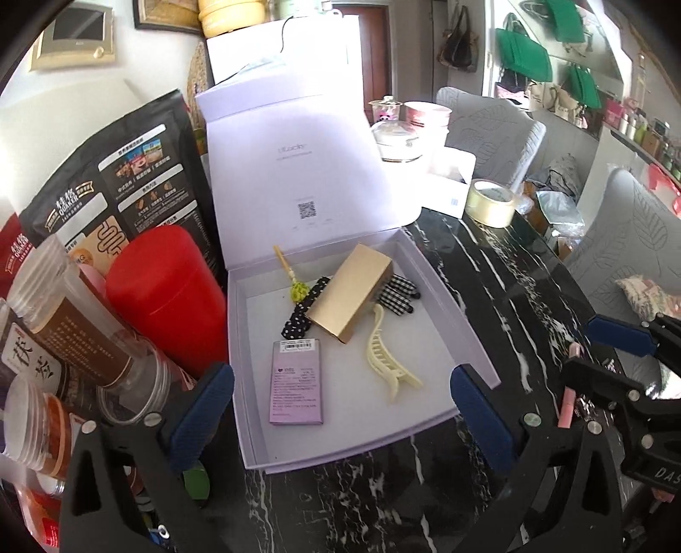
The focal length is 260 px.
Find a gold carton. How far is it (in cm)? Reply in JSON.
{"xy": [365, 271], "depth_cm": 26.9}
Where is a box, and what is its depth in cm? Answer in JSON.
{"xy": [266, 189], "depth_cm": 29.4}
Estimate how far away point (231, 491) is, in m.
0.180
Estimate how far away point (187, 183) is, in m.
0.242
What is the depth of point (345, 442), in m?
0.213
